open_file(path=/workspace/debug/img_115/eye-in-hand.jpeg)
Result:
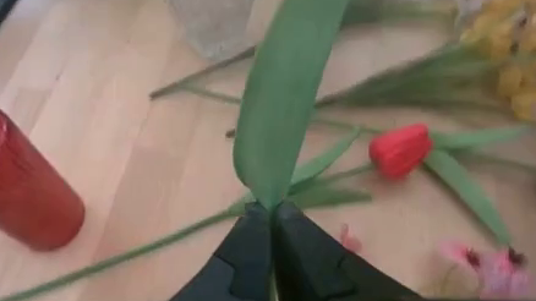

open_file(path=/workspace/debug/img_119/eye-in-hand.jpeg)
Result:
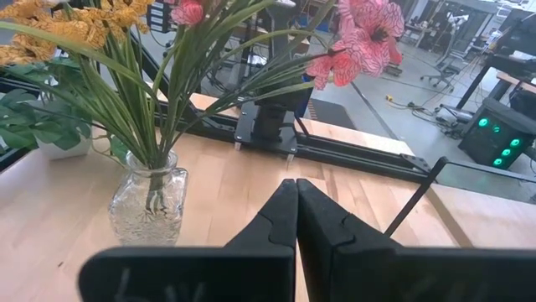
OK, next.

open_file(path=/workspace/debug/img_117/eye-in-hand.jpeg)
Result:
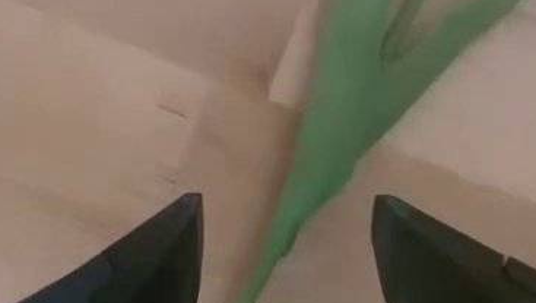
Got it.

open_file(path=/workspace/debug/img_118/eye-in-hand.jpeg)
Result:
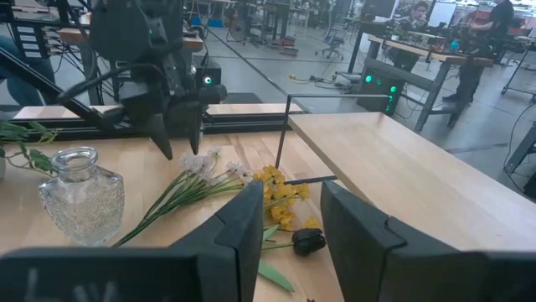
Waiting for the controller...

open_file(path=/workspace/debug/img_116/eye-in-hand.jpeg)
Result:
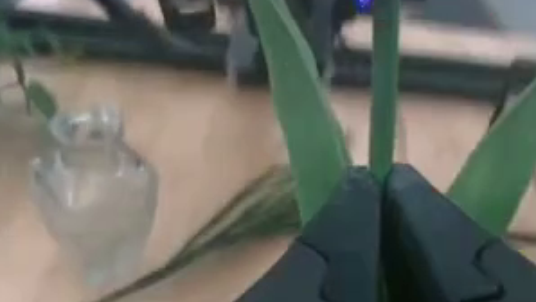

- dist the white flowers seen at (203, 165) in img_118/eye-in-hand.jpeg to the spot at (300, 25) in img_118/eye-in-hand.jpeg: 5.056 meters.
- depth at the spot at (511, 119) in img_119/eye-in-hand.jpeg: 2.548 meters.
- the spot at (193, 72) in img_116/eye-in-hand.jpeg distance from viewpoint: 0.675 meters.
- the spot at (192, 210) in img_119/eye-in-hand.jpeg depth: 0.376 meters.
